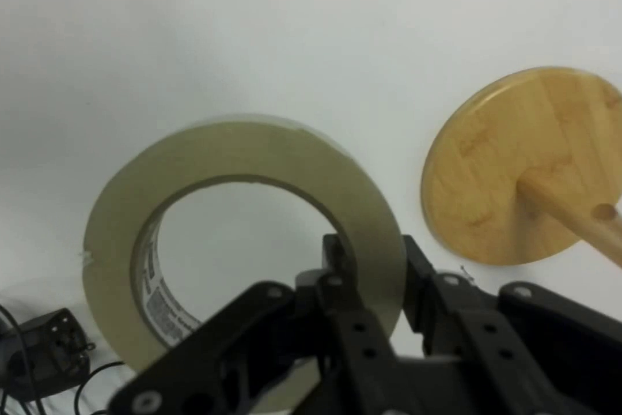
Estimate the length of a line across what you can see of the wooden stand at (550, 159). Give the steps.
Physical span ≈ 15.9 cm
Endpoints: (534, 260), (566, 68)
Span in pixels = √((566 − 534)² + (260 − 68)²) = 195 px
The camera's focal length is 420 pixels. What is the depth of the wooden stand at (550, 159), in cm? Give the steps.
Depth = focal length × physical span ÷ span in pixels = 420 × 15.9 ÷ 195 = 34.2 cm
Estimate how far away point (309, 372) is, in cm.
15.4
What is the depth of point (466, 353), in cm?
9.4
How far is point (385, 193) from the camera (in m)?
0.343
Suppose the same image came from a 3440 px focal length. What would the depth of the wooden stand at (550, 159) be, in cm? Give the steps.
Depth = focal length × physical span ÷ span in pixels = 3440 × 15.9 ÷ 195 = 280.5 cm
